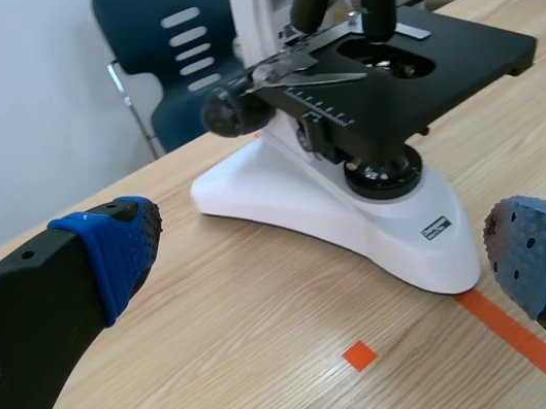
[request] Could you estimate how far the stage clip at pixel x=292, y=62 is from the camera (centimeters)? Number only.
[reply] 28.8
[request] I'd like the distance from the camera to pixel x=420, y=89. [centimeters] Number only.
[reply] 23.4
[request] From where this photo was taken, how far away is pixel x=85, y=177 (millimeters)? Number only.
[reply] 1258
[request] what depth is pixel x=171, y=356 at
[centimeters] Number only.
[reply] 34.8
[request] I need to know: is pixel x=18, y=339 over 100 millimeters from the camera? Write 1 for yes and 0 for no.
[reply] 0
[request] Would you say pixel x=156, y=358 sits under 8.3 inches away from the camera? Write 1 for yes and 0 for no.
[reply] 0
